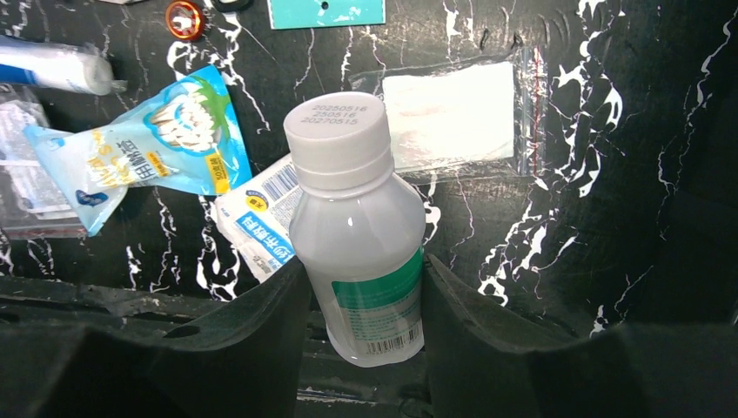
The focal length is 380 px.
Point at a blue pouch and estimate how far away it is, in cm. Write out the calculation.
Position in the image: (170, 145)
Edges: (57, 183), (236, 122)
Apparent size = sqrt((236 - 57)^2 + (183 - 122)^2) = 189 px
Physical size: about 14.1 cm
Depth = focal length * physical size / apparent size = 380 * 14.1 / 189 = 28.3 cm
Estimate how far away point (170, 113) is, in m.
0.27
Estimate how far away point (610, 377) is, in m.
0.04
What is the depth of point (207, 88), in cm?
27.2
